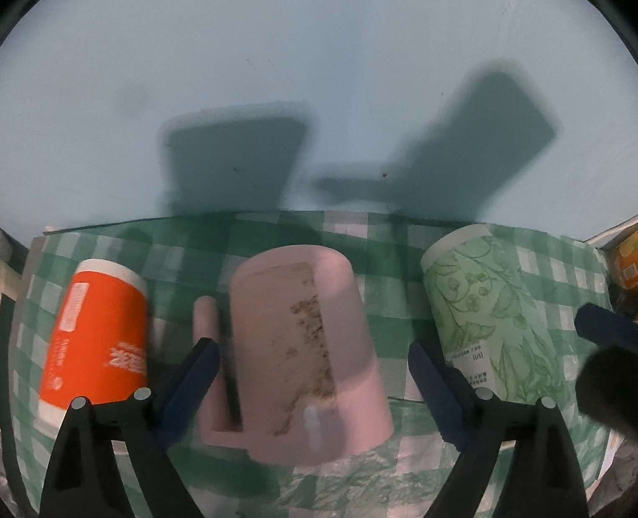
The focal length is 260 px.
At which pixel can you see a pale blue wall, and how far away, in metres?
(315, 91), 0.109 metres

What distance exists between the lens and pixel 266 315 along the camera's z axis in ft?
0.35

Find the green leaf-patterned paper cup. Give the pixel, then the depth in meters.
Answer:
(490, 317), 0.114 meters

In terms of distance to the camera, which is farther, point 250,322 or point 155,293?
point 155,293

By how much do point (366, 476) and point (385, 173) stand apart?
0.21m

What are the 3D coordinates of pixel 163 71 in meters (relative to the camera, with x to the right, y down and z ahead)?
(-0.076, -0.094, 0.084)

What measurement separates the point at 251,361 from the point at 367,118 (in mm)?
135

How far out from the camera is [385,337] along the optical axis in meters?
0.17

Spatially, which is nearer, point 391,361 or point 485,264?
point 485,264

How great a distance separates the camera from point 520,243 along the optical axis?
21.6cm

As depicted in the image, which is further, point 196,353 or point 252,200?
point 252,200

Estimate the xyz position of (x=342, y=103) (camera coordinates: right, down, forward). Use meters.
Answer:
(0.013, -0.081, 0.116)

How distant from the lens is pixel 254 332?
105 millimetres

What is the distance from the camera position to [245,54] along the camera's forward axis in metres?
0.09

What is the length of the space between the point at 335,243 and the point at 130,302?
150mm

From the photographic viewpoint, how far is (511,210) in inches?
7.68

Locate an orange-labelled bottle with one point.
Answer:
(633, 259)

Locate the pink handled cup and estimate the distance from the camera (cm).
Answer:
(302, 342), 9.7 cm

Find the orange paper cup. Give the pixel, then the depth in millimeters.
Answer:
(97, 338), 94 millimeters

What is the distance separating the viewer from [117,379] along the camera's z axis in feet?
0.30

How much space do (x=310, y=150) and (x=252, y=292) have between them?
0.09 meters

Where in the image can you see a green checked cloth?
[357,488]

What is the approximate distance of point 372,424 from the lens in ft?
0.29
